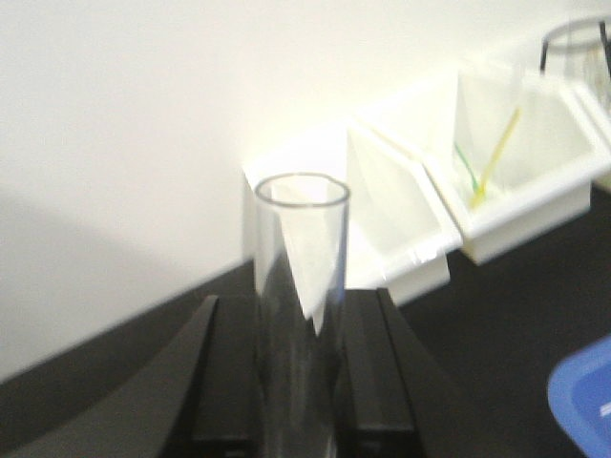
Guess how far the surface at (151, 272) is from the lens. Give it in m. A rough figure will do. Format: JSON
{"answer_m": 0.61}

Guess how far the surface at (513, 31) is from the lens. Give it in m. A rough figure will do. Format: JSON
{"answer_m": 0.60}

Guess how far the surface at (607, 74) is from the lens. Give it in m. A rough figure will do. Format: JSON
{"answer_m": 0.48}

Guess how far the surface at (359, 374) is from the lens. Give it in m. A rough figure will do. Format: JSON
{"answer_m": 0.09}

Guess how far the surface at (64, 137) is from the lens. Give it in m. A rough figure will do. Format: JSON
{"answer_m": 0.52}

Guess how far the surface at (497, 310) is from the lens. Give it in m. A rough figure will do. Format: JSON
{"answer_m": 0.40}

